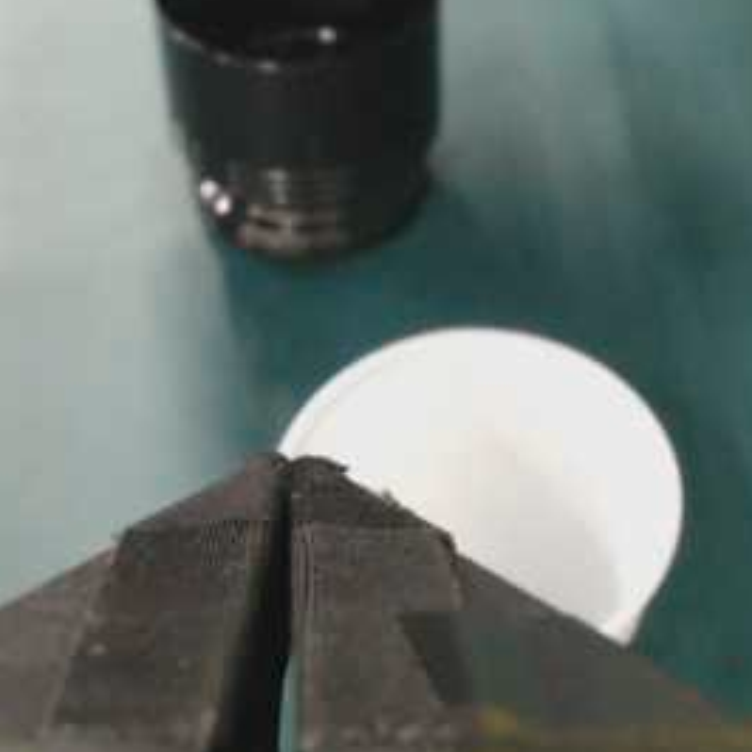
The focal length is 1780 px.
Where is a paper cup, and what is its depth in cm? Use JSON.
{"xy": [521, 462], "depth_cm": 36.6}
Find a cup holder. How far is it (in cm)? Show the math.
Pixel: (301, 69)
Endpoints: (168, 79), (436, 79)
Apparent size = 436 - 168 = 268 px
Physical size ≈ 6.2 cm
Distance from the camera = focal length × physical size / apparent size = 1780 × 6.2 / 268 = 41.2 cm
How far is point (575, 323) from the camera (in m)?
0.442
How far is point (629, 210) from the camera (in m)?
0.463
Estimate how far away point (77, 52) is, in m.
0.525
